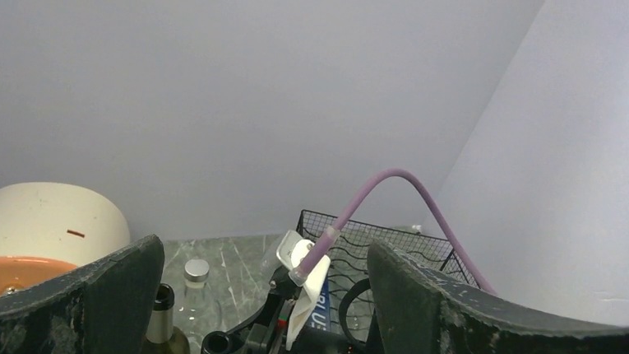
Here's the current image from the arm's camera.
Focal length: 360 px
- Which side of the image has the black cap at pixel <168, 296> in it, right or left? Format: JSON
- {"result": "left"}
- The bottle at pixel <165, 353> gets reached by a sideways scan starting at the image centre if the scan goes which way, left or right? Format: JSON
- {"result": "left"}
